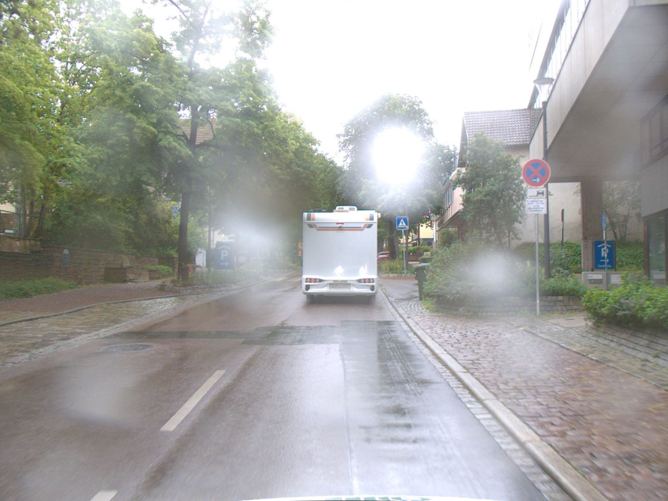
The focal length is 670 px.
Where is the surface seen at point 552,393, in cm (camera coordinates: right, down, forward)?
(231, 144, 709)

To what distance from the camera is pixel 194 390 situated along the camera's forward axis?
24.8 ft

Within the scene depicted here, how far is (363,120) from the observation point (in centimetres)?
4617

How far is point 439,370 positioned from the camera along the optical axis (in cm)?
859

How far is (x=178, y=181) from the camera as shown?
24.7 meters

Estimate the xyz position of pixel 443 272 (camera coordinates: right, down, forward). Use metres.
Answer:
(3.10, 0.59, 19.03)

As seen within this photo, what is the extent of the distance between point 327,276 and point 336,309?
3.68 ft

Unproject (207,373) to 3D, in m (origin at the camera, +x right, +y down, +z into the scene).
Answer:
(-1.60, 1.49, 8.55)

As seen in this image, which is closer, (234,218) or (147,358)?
(147,358)

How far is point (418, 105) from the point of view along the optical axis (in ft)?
148

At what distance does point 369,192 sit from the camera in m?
43.5

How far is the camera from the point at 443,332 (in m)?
12.9

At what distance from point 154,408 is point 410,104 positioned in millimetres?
40425

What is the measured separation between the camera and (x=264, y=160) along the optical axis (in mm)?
27619

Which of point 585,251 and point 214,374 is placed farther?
point 585,251

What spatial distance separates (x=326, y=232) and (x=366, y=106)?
98.4 feet

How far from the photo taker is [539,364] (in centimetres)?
887

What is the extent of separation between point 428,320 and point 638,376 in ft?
23.4

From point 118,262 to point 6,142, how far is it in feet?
43.8

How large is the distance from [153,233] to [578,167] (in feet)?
70.5

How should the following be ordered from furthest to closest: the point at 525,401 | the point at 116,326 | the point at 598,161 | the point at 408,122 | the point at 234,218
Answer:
the point at 408,122 > the point at 234,218 > the point at 598,161 > the point at 116,326 > the point at 525,401

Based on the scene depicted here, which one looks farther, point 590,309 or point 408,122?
point 408,122

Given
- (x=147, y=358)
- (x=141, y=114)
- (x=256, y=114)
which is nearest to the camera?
(x=147, y=358)
